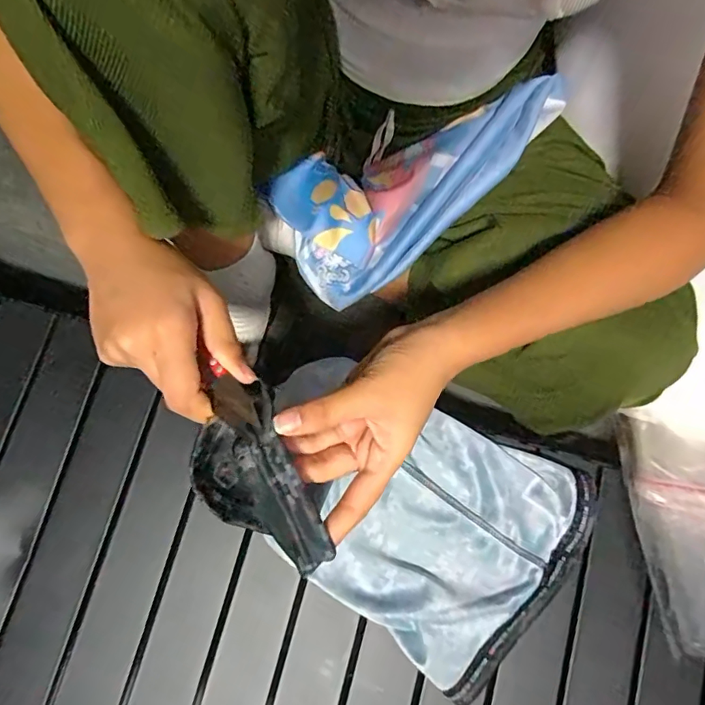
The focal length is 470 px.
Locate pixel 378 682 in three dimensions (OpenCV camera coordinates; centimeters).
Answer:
(2.2, 27.7, 39.8)

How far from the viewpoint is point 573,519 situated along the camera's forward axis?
40.9cm

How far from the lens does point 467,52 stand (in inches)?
14.81

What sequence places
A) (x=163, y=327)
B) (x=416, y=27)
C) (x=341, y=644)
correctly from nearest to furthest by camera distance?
(x=163, y=327) → (x=416, y=27) → (x=341, y=644)

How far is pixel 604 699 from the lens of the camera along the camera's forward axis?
38.3 centimetres

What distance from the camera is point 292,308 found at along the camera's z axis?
22.32 inches

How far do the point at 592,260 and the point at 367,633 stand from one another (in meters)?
0.346

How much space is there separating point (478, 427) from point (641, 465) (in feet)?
0.476

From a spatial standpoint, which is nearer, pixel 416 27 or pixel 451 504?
pixel 416 27

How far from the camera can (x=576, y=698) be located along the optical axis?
0.392m

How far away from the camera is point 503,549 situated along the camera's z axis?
412mm

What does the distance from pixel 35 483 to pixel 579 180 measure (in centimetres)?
54.8

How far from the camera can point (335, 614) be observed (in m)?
0.409

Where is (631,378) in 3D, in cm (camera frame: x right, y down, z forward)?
(21.6, 2.0, 36.6)

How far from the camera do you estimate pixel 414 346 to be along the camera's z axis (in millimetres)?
281

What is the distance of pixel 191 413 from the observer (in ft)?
0.846

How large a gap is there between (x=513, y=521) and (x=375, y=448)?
20.9 centimetres

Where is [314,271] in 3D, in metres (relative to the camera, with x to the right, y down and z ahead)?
(-0.040, -0.086, 0.504)

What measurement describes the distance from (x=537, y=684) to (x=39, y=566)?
433 millimetres

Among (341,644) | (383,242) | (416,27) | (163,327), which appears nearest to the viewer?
(163,327)

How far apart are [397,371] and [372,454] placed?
0.051 meters

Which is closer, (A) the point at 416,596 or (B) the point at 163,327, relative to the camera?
(B) the point at 163,327

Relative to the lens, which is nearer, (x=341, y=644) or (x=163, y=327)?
(x=163, y=327)
